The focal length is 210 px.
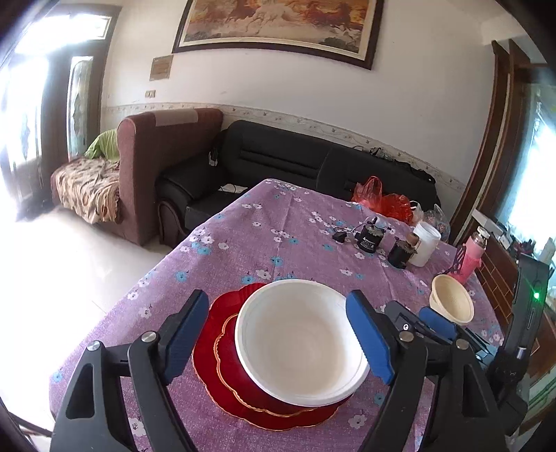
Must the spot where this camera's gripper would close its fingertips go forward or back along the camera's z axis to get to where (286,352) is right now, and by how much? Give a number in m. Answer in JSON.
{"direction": "forward", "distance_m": 0.086}

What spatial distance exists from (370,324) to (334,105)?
1.798m

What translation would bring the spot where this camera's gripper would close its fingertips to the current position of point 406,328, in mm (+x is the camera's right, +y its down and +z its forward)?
(106, 42, 10)

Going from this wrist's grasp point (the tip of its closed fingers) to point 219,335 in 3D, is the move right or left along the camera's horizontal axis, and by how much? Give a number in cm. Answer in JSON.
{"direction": "left", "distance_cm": 7.1}

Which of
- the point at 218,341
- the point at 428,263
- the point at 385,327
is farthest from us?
the point at 428,263

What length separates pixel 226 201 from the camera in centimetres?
134.7

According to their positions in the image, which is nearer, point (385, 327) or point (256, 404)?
point (385, 327)

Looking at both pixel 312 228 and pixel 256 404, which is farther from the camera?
pixel 312 228

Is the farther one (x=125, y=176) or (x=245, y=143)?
(x=245, y=143)

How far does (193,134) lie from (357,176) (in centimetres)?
123.8

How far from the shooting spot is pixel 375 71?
120.5 centimetres

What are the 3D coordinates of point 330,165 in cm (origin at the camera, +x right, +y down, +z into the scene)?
(38.3, -49.5, 145.5)

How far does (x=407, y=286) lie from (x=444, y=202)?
171.6cm

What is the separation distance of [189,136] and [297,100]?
90.6cm

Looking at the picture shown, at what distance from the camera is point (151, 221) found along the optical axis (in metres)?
1.337

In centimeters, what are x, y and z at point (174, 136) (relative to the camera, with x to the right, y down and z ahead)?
(-68.0, -64.5, 118.0)

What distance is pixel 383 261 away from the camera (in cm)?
49.8

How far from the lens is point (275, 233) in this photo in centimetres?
49.9

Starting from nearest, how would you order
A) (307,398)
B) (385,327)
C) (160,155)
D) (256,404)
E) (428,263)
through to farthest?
(385,327) < (307,398) < (256,404) < (428,263) < (160,155)

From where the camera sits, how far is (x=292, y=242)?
1.596ft

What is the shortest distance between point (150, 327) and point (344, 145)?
1.730 m

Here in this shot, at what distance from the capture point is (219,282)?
1.105ft

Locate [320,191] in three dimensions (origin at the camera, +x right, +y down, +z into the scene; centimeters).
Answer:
(30.1, -30.5, 146.6)

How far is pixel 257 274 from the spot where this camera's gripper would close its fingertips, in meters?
0.252

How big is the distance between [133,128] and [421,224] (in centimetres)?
135.8

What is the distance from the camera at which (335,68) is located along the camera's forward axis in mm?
1289

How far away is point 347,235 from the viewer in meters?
0.570
